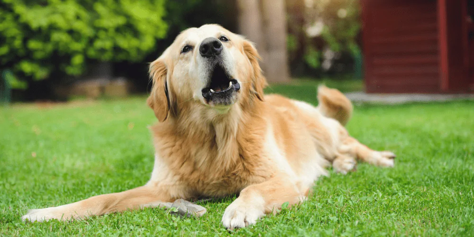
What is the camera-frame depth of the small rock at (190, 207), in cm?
261.1
